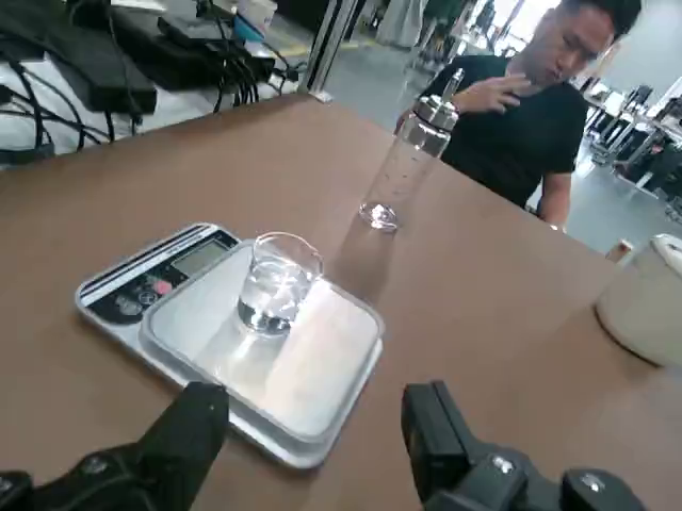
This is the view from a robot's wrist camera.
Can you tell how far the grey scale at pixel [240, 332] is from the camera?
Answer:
It's 11.7 in away.
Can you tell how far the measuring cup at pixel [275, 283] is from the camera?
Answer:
It's 10.8 in away.
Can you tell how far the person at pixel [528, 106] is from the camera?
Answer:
It's 46.1 in away.
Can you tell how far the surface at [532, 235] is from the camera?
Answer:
It's 29.6 in away.
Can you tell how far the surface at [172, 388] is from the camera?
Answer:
It's 10.8 in away.
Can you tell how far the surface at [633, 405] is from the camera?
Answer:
It's 18.8 in away.
